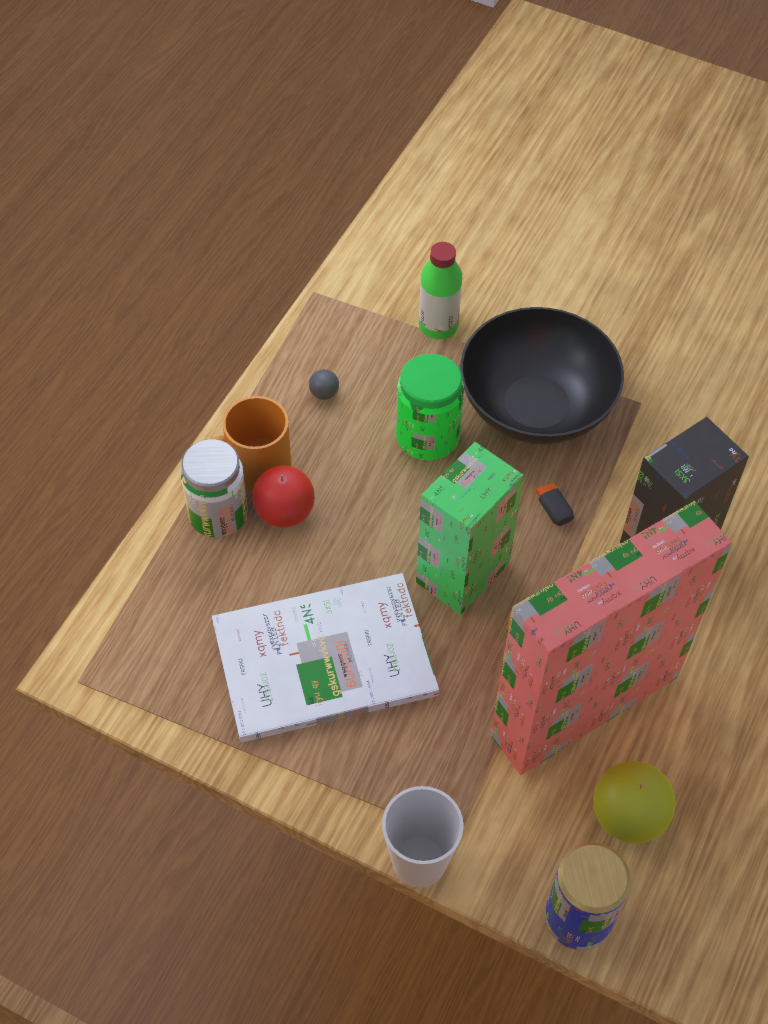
**Give the depth of the box @ [605, 636] relative to the camera. No need to be exact.**
about 4 ft

**distance camera the jar @ [214, 488]
No need to be exact.**
about 5 ft

**Which of pixel [390, 103] or pixel [741, 322] is the shorter distance from the camera?**
pixel [741, 322]

